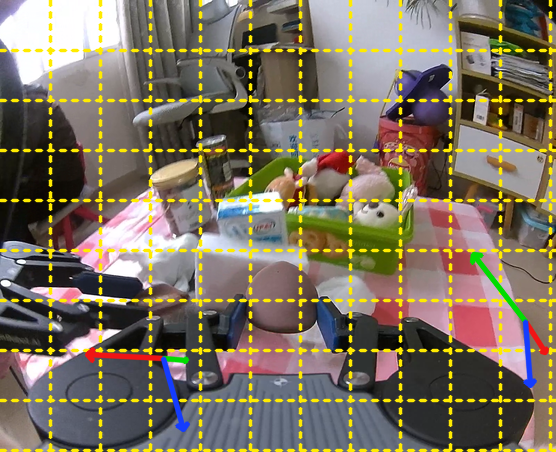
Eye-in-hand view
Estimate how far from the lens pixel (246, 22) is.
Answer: Approx. 135.4 cm.
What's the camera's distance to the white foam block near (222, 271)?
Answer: Approx. 22.3 cm.
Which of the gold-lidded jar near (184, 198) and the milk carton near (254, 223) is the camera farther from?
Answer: The gold-lidded jar.
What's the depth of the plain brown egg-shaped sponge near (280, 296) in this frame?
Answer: Approx. 13.1 cm.
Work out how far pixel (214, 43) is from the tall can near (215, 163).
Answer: Approx. 115.0 cm.
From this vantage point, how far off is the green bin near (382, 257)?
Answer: Approx. 28.0 cm.
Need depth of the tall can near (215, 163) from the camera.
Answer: Approx. 41.7 cm.
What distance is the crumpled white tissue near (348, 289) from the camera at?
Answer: Approx. 22.9 cm.
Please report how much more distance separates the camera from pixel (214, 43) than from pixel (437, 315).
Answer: Approx. 82.6 cm.
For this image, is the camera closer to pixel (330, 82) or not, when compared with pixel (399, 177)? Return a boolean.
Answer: False
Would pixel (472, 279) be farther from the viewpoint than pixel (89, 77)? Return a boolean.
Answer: False
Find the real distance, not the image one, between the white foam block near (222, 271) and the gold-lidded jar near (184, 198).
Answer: Approx. 19.5 cm.
